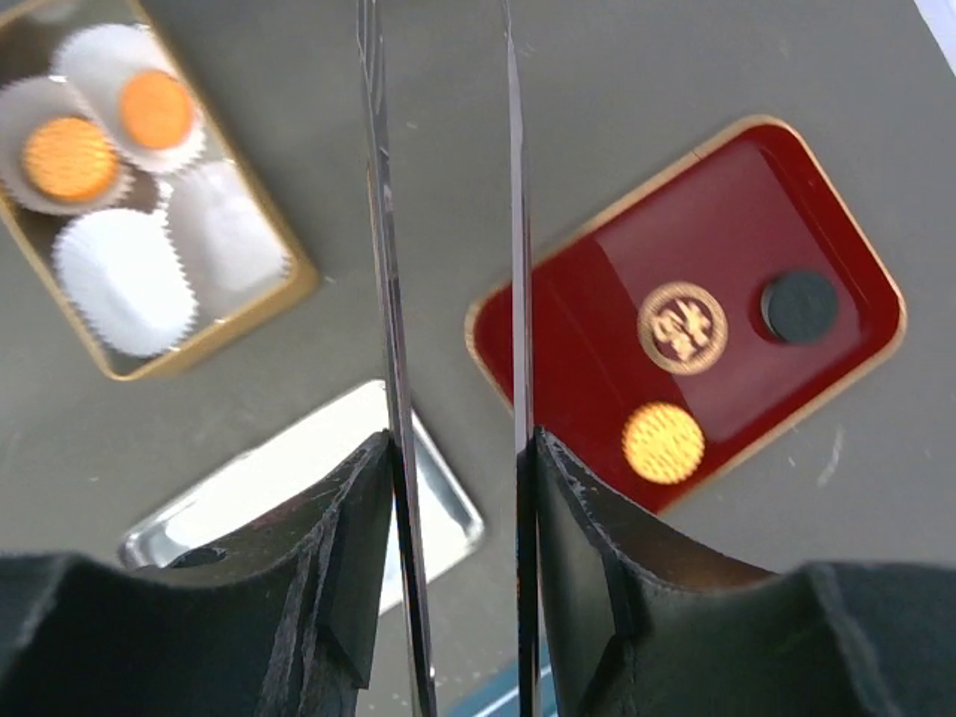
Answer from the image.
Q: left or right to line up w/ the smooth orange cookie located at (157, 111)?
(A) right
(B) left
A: B
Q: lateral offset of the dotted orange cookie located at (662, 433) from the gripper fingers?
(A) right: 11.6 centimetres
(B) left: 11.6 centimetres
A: A
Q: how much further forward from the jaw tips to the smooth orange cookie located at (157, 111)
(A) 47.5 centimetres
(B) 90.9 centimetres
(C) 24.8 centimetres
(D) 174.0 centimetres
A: C
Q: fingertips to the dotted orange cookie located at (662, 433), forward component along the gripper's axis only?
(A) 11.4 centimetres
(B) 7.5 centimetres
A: A
